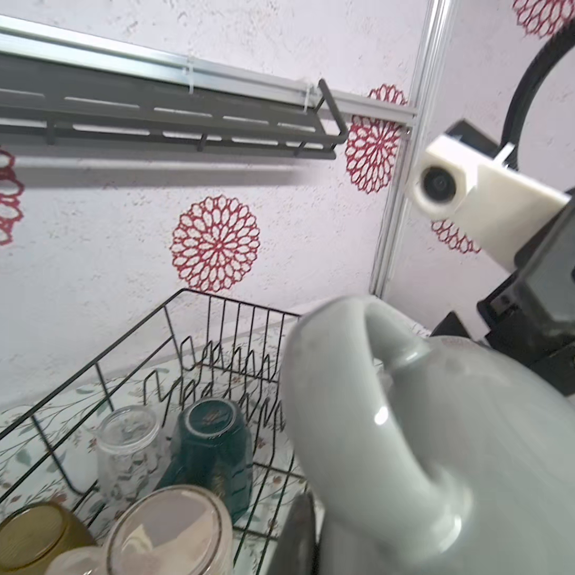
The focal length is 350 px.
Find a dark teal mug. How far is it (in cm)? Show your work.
Location: (209, 445)
Edge pixels: (170, 442), (251, 467)
Size in the image = √((251 − 170)² + (467 − 442)²) = 85 px
Actual size ≈ 7.9 cm
Depth = focal length × actual size ÷ size in the image = 350 × 7.9 ÷ 85 = 32.5 cm
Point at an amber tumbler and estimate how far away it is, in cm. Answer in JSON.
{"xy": [41, 531], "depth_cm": 26.6}
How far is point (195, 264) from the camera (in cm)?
59.5
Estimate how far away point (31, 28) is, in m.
0.338
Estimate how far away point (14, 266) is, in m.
0.430
